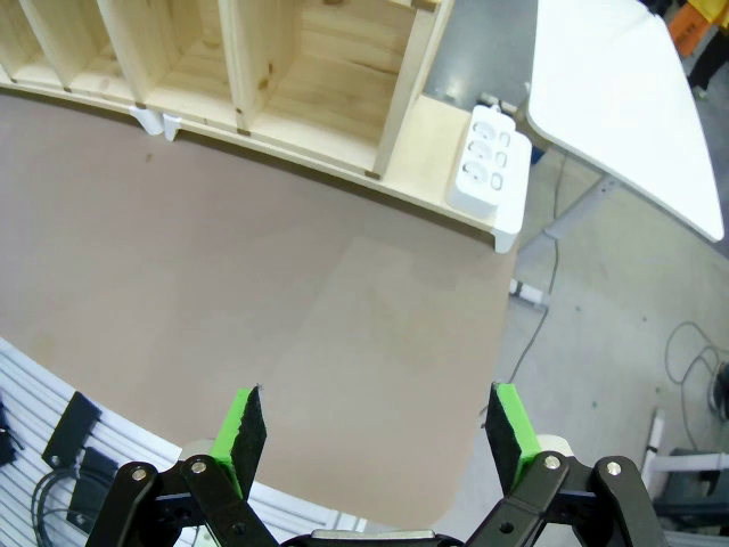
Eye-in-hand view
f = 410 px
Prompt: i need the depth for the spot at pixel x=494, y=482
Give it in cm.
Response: 134.7 cm, roughly.

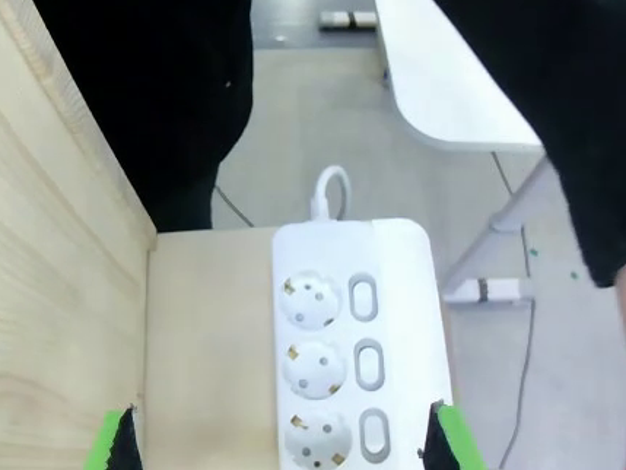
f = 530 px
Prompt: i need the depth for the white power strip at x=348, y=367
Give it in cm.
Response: 30.1 cm, roughly.

